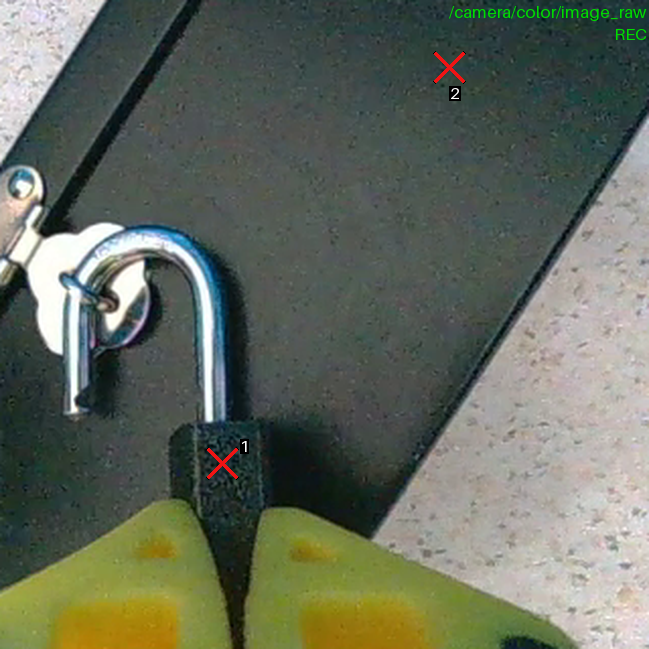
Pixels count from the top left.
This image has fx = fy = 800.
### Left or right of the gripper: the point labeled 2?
right

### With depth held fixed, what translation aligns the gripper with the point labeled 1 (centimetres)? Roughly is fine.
0 cm to the left, 1 cm up

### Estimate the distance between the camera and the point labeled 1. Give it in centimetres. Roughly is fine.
about 9 cm

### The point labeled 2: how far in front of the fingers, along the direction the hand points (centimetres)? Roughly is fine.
about 5 cm

